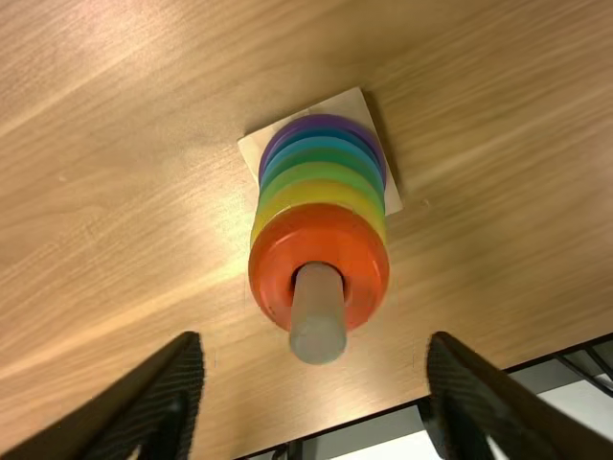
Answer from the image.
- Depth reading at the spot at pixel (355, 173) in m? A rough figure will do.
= 0.15
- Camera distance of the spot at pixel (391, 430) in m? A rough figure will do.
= 0.35
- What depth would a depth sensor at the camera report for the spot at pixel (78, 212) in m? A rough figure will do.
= 0.28
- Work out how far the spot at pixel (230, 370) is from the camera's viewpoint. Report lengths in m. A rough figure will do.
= 0.33
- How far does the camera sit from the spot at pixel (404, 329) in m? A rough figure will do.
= 0.30
